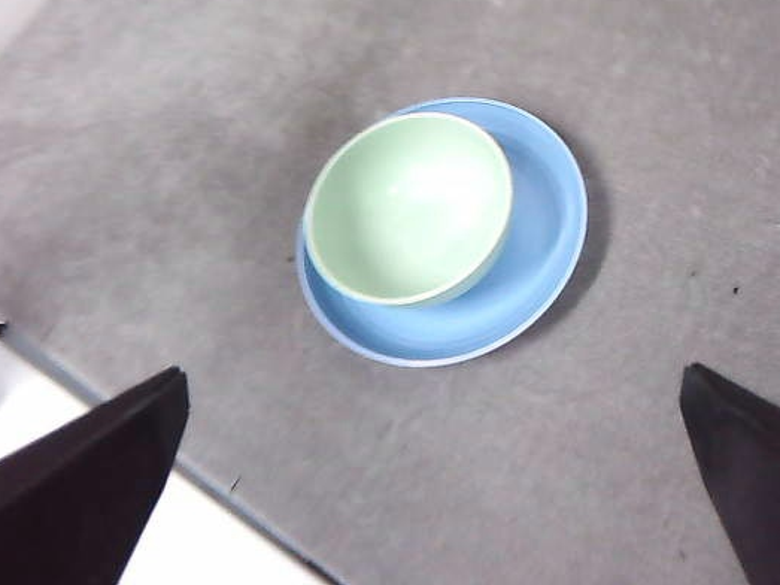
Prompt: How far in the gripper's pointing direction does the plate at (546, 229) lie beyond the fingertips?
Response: around 30.1 cm

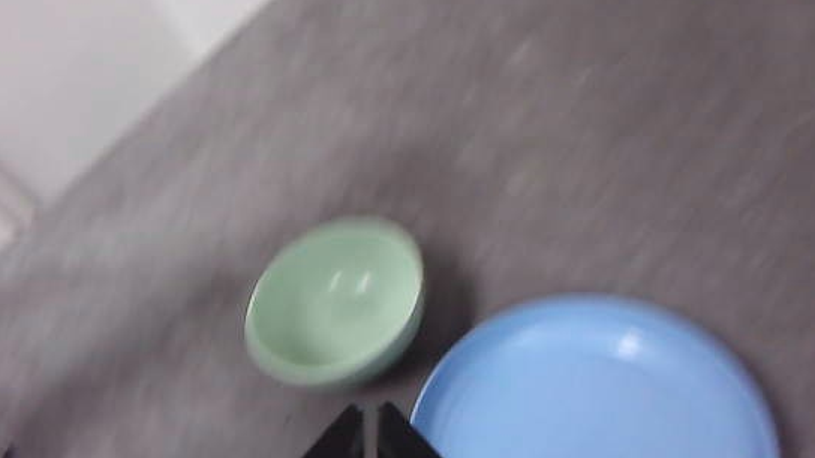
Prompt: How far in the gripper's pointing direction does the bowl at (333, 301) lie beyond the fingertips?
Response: around 38.7 cm

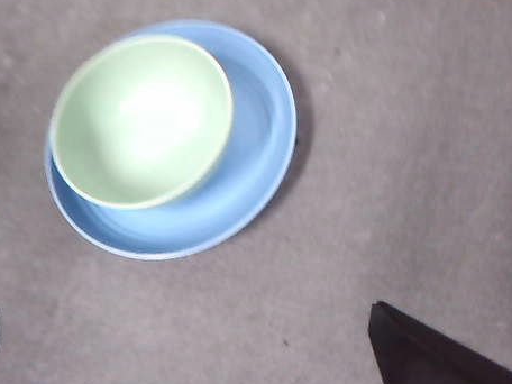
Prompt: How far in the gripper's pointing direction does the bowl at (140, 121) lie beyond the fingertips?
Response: around 30.7 cm

